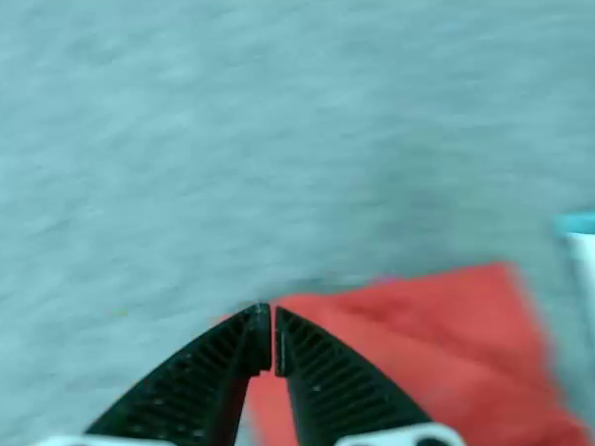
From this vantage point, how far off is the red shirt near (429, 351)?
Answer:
About 9.8 in from the camera.
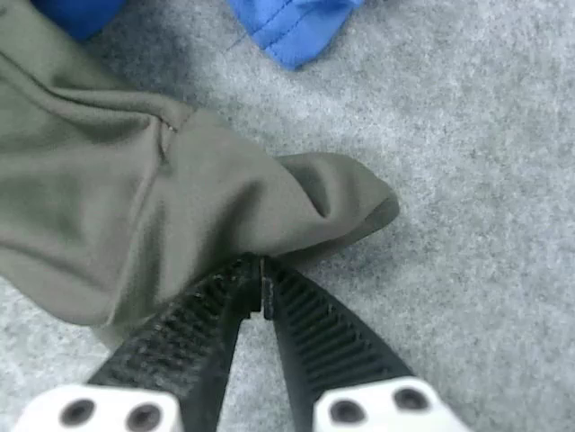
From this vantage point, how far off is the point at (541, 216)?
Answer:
About 5.7 in from the camera.
